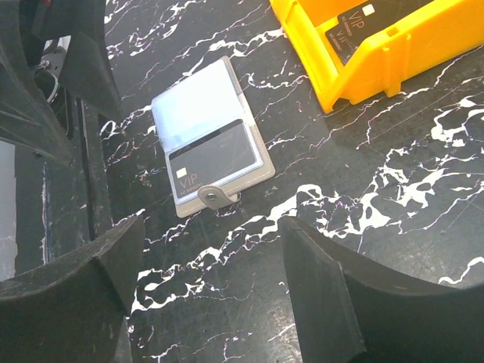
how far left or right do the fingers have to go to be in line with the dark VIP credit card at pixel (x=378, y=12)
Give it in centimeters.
15.3 cm right
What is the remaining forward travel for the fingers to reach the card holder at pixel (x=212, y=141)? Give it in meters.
0.164 m
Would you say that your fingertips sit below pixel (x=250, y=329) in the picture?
no
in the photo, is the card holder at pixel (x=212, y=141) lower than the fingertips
no
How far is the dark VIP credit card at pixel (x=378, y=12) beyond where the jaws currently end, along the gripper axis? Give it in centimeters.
23.2 cm
